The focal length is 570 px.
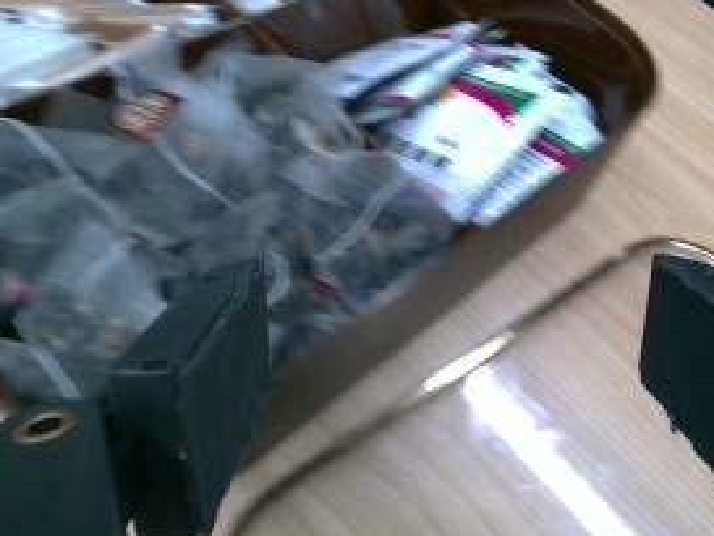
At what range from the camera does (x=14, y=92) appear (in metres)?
0.19

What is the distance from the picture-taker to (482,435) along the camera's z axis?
0.20 m

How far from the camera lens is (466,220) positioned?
19.0 centimetres

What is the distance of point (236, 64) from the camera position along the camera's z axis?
0.643 feet

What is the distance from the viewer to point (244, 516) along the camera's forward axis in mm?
180

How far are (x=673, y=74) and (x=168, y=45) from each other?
0.28m

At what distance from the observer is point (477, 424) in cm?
20.1

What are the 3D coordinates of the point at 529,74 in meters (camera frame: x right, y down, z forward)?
(0.072, -0.080, 0.228)

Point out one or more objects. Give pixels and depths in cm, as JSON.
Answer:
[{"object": "tea bags", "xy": [179, 213], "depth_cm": 16.8}]

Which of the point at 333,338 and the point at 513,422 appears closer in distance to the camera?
the point at 333,338

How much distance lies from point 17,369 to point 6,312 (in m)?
0.02

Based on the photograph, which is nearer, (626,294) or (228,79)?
(228,79)

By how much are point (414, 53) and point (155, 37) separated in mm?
97

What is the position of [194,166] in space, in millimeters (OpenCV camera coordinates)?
(-47, -30, 172)

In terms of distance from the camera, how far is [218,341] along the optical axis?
0.08m

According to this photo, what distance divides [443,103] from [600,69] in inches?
3.22

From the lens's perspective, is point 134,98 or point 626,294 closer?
point 134,98

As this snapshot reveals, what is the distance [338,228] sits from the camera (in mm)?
173
